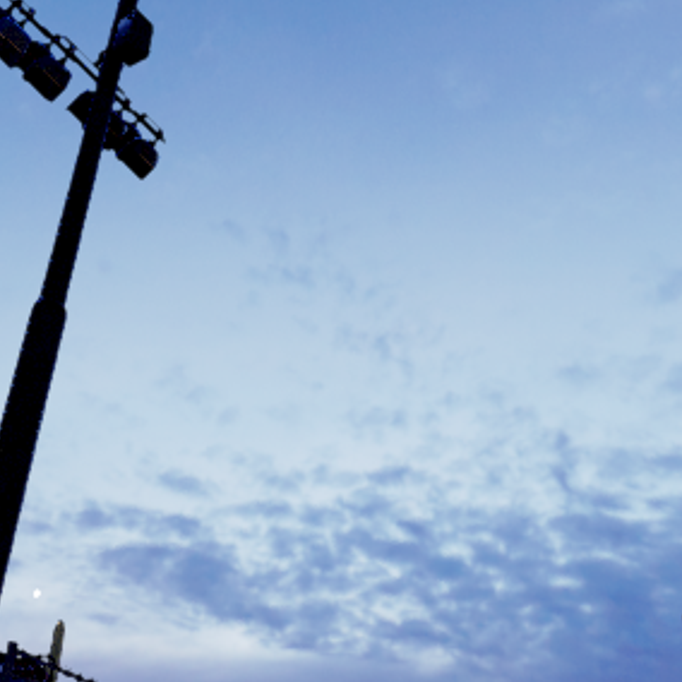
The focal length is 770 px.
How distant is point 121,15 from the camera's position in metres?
9.56

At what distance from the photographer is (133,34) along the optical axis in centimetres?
895

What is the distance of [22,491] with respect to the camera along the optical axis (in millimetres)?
6230

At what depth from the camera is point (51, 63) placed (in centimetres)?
864

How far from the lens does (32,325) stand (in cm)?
691
